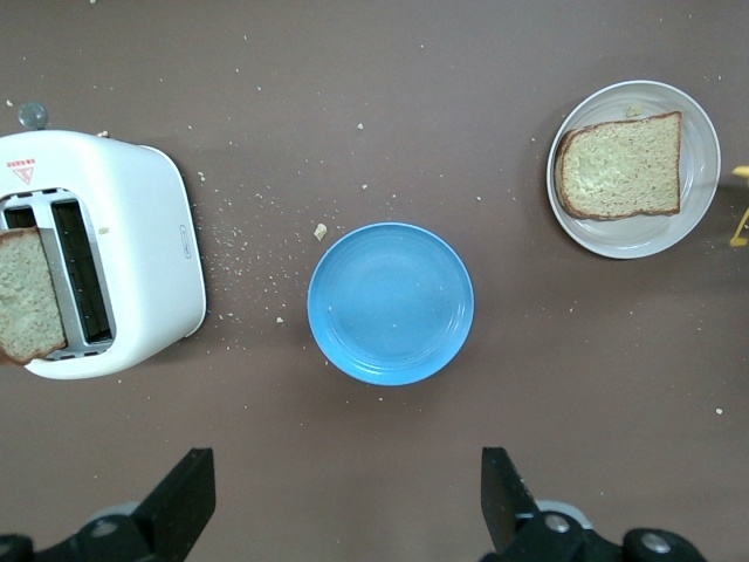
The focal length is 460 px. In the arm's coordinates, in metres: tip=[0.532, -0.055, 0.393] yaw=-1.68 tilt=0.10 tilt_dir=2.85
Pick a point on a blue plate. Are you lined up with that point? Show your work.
Blue plate: pixel (391, 292)
Spot straight below the gripper: (376, 275)
Gap right in the picture ≈ 0.018 m
Gap up in the picture ≈ -0.020 m
Picture right, in the arm's axes = (cos(yaw), sin(yaw)) = (cos(-1.68), sin(-1.68)) = (-0.109, -0.994)
Picture up, in the arm's axes = (-sin(yaw), cos(yaw)) = (0.994, -0.109)
Move = gap right · picture right + gap up · picture up = 0.018 · (-0.109, -0.994) + (-0.020) · (0.994, -0.109) = (-0.022, -0.016) m
Target = tip + move = (0.532, -0.055) + (-0.022, -0.016) = (0.510, -0.071) m
Distance to move = √((-0.022)² + (-0.016)²) = 0.027 m
Lined up (within 0.02 m)? 0.027 ≥ 0.02, so no
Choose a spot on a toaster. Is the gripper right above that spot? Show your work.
Toaster: pixel (105, 199)
Spot straight below the gripper: (376, 275)
Gap right in the picture ≈ -0.228 m
Gap up in the picture ≈ 0.096 m
Picture right, in the arm's axes = (cos(yaw), sin(yaw)) = (cos(-1.68), sin(-1.68)) = (-0.109, -0.994)
Picture up, in the arm's axes = (-sin(yaw), cos(yaw)) = (0.994, -0.109)
Move = gap right · picture right + gap up · picture up = -0.228 · (-0.109, -0.994) + 0.096 · (0.994, -0.109) = (0.120, 0.216) m
Target = tip + move = (0.532, -0.055) + (0.120, 0.216) = (0.652, 0.161) m
Distance to move = √(0.120² + 0.216²) = 0.247 m
Lined up (within 0.02 m)? 0.247 ≥ 0.02, so no
